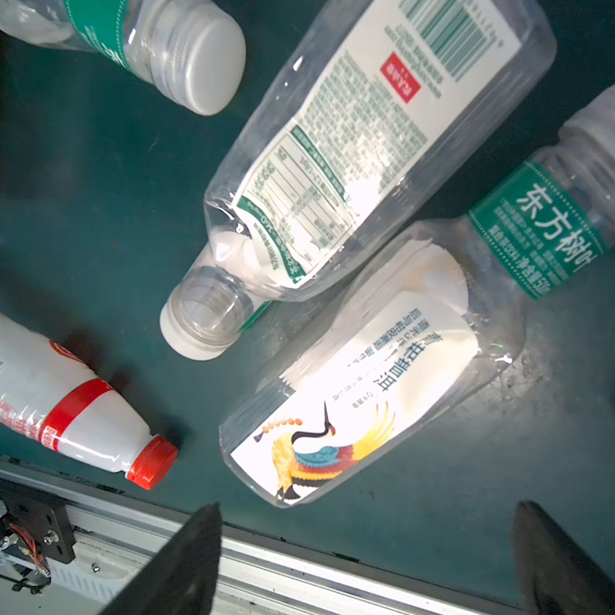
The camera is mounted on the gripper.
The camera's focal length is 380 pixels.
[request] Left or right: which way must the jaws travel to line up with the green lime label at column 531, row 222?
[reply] right
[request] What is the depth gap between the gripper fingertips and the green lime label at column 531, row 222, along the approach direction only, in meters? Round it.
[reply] 0.06 meters
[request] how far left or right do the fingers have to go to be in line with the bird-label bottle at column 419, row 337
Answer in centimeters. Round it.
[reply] 2 centimeters to the right
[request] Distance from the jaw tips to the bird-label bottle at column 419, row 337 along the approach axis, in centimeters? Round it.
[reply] 5 centimeters
